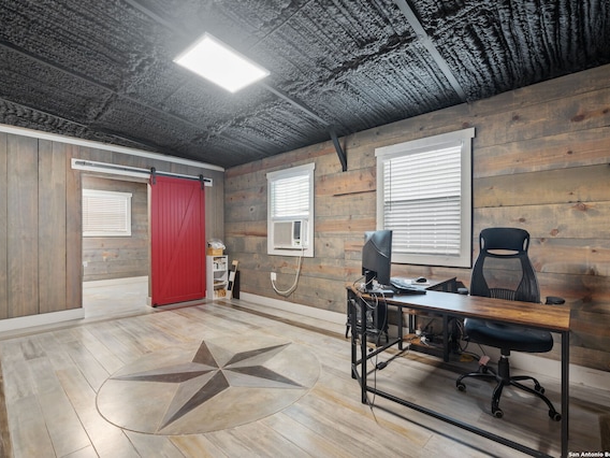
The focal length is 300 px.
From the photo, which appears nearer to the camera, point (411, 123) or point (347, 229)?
point (411, 123)

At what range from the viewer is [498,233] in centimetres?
231

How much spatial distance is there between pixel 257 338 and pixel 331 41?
2990 millimetres

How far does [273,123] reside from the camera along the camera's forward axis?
145 inches

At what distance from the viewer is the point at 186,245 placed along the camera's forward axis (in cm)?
540

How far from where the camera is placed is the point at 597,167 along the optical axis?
2.20 meters

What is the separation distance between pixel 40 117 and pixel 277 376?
402 cm

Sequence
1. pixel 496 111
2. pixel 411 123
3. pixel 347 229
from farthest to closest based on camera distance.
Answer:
pixel 347 229 > pixel 411 123 > pixel 496 111

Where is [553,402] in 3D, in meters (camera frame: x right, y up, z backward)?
(1.75, -1.22, -2.03)

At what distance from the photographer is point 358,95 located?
9.48 ft

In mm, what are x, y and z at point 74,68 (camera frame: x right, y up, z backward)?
(-1950, 1364, -2622)

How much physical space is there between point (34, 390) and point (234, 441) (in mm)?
1743

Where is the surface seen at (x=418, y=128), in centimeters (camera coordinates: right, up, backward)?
(123, 109, -318)

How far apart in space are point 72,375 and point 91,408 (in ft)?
2.26

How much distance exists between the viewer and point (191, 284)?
17.8ft

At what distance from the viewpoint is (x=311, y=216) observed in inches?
168

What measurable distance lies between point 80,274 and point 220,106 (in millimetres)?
3249

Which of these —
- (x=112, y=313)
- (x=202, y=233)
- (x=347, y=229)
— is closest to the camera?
(x=347, y=229)

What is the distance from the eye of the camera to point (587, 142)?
7.36ft

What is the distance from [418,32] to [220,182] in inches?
183

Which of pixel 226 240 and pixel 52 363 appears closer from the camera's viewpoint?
pixel 52 363

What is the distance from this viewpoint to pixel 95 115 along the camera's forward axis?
3.59m
